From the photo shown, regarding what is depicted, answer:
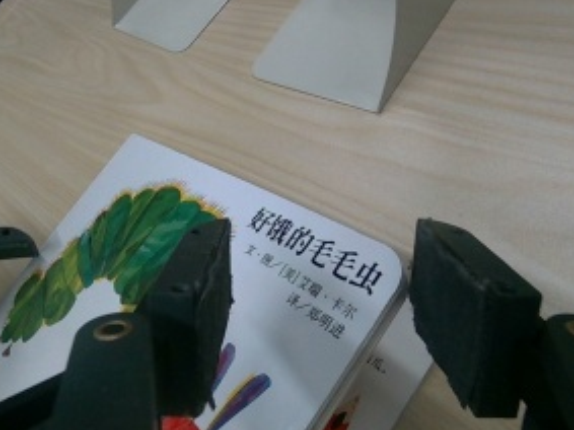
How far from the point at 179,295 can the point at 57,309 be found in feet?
0.512

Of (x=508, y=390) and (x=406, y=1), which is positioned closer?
(x=508, y=390)

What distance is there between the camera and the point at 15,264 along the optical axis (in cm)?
25.1

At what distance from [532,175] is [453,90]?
0.169 ft

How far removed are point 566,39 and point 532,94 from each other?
0.029 m

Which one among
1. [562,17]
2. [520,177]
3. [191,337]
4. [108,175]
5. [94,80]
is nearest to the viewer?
[191,337]

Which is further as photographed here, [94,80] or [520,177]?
[94,80]

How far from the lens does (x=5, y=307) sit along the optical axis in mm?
223

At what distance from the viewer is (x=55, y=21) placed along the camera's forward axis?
1.195 feet

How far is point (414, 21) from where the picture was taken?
18.9 cm

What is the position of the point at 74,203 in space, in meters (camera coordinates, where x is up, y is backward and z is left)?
(0.006, -0.253, 0.123)

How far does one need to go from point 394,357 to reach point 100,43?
298 mm

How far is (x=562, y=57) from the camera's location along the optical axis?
17.6cm

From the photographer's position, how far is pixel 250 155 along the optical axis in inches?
8.55

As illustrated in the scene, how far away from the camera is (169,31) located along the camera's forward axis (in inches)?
11.44

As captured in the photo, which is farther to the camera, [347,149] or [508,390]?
[347,149]

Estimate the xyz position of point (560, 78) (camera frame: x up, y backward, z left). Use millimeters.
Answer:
(53, -173, -107)

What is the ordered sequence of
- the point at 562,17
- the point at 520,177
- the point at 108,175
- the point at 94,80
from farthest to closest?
the point at 94,80, the point at 108,175, the point at 562,17, the point at 520,177

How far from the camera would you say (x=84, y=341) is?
63mm

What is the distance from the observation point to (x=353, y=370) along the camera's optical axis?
94 millimetres

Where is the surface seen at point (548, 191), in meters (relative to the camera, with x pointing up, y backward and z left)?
(0.008, -0.156, -0.092)

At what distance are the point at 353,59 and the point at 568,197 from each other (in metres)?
0.115

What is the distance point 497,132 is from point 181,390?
0.154 meters
